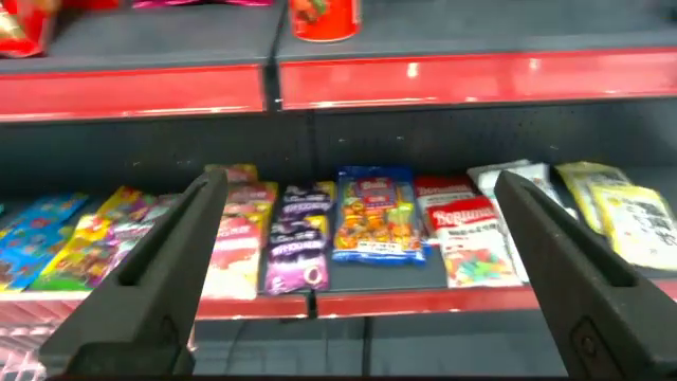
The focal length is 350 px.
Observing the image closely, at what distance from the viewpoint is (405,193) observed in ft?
2.279

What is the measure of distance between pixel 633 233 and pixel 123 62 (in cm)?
81.7

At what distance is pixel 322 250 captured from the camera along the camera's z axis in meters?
0.625

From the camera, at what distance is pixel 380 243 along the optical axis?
0.609m

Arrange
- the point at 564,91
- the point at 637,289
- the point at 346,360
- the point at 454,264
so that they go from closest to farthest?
the point at 637,289 → the point at 564,91 → the point at 454,264 → the point at 346,360

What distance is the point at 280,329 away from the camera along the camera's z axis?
921 millimetres

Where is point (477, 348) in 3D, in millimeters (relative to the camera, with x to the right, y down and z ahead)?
(368, 399, 904)

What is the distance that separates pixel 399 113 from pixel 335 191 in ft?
0.656

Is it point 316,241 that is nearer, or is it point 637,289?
point 637,289

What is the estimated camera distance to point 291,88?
0.978 feet

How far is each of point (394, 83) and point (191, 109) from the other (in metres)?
0.181

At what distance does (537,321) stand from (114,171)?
1130 mm

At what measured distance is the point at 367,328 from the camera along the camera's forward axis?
92.4 cm

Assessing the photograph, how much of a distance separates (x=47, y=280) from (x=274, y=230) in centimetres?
40.9

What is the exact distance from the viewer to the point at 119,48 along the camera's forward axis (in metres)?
0.328

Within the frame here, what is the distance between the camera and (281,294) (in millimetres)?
576

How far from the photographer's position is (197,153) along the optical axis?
72.1 cm

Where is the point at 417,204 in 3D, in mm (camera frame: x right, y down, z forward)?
(158, 15, 689)

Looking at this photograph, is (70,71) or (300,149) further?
(300,149)

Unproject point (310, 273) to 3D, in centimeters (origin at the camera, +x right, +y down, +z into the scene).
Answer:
(-4.8, 13.1, 59.3)

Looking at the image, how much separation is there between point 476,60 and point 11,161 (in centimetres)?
91.0

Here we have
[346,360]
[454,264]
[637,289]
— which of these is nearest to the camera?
[637,289]

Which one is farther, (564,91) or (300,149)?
(300,149)
